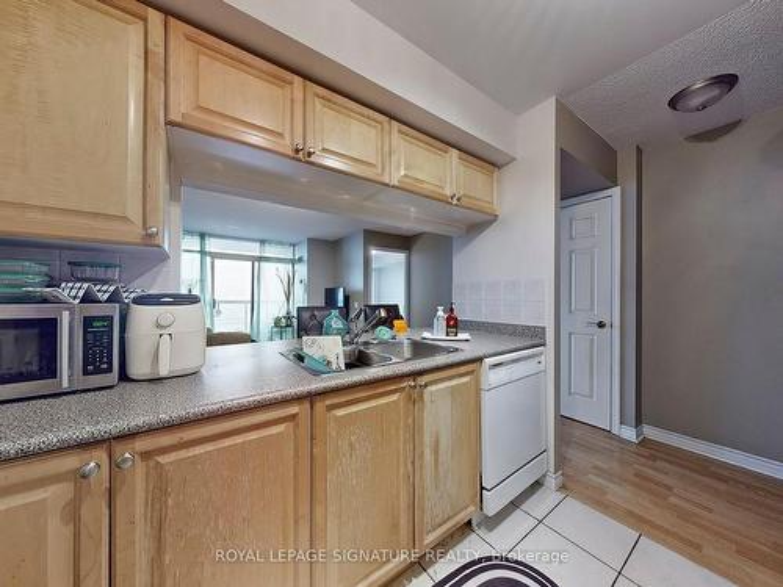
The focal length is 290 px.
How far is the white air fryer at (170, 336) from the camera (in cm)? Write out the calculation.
Edges: (164, 292), (164, 378)
Actual span ≈ 26.1 cm
Span in pixels = 378 - 292 = 86 px
Distance = focal length * actual span / span in pixels = 290 * 26.1 / 86 = 88.0 cm
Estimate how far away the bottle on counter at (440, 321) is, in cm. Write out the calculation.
Edges: (439, 306), (439, 336)
Actual span ≈ 20.6 cm
Span in pixels = 336 - 306 = 30 px
Distance = focal length * actual span / span in pixels = 290 * 20.6 / 30 = 199.1 cm
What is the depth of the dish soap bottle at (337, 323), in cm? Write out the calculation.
Edges: (335, 309), (335, 335)
Actual span ≈ 14.9 cm
Span in pixels = 335 - 309 = 26 px
Distance = focal length * actual span / span in pixels = 290 * 14.9 / 26 = 166.2 cm
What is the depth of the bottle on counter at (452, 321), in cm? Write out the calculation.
Edges: (451, 302), (451, 336)
Actual span ≈ 21.7 cm
Span in pixels = 336 - 302 = 34 px
Distance = focal length * actual span / span in pixels = 290 * 21.7 / 34 = 185.1 cm
